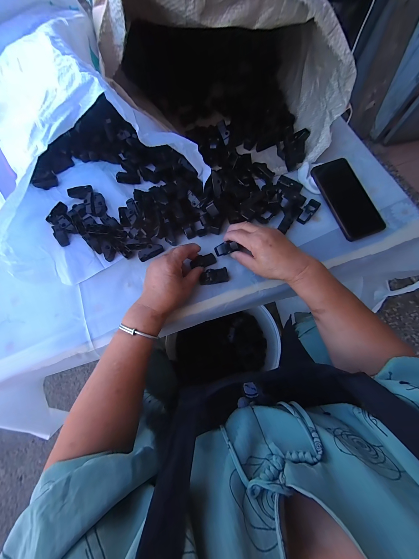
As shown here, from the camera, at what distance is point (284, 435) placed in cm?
23.6

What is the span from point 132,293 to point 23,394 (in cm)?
30.9

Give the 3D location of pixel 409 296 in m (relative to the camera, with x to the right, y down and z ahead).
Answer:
(0.814, 0.069, 0.840)

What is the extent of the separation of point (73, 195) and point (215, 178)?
0.939 ft

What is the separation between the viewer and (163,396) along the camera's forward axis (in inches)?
14.86

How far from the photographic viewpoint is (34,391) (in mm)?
420

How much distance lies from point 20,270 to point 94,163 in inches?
10.75

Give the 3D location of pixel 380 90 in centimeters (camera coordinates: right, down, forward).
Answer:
(79.6, -87.6, 95.7)

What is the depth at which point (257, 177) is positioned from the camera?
0.440 meters

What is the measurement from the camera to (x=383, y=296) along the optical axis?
1.963 ft

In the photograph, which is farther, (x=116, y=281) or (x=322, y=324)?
(x=116, y=281)

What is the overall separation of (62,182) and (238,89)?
45.4cm

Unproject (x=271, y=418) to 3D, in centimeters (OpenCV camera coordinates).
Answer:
(7.8, 17.4, 25.9)

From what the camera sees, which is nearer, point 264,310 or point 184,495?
point 184,495

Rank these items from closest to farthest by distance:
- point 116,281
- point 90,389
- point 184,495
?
point 184,495, point 90,389, point 116,281

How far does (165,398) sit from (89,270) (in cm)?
27.5

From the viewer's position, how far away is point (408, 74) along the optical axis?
87.2cm

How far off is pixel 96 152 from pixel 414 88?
1.309 metres

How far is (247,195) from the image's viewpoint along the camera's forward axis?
1.268ft

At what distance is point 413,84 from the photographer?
2.861ft

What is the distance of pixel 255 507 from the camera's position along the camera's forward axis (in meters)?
0.179

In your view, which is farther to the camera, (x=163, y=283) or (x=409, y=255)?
(x=409, y=255)

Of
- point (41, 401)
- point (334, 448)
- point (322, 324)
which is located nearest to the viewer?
point (334, 448)
